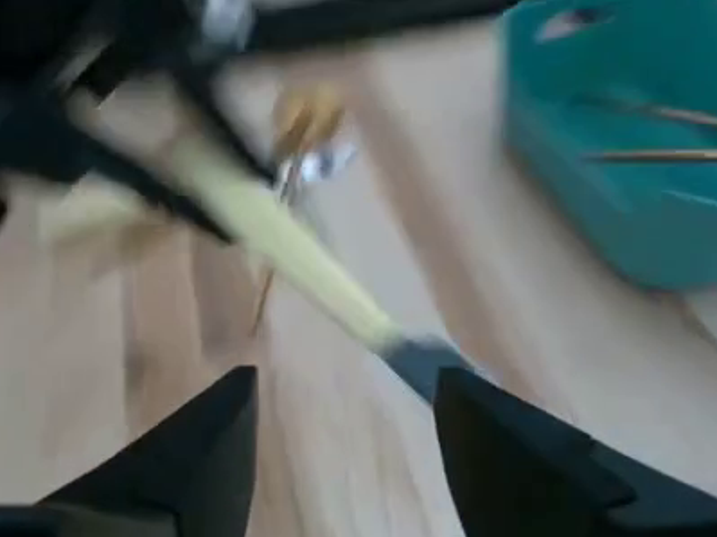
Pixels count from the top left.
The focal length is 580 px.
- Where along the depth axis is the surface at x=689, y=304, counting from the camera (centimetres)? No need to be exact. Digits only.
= 33
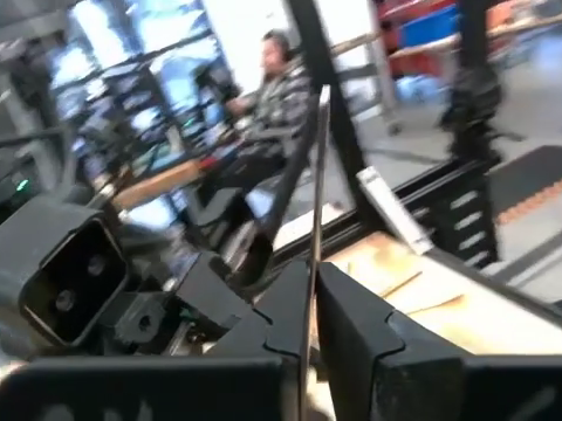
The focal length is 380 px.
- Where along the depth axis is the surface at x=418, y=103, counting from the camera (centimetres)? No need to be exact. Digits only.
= 396
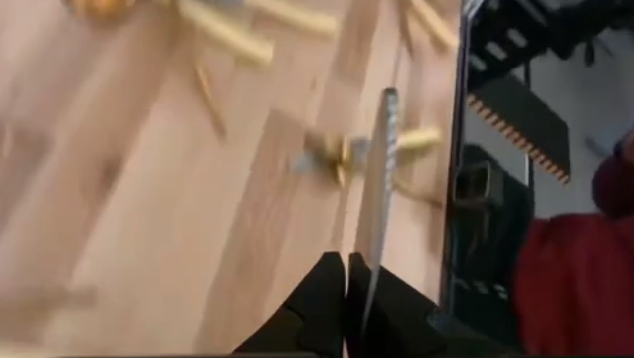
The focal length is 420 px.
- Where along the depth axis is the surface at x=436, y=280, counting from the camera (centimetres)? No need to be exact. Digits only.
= 43
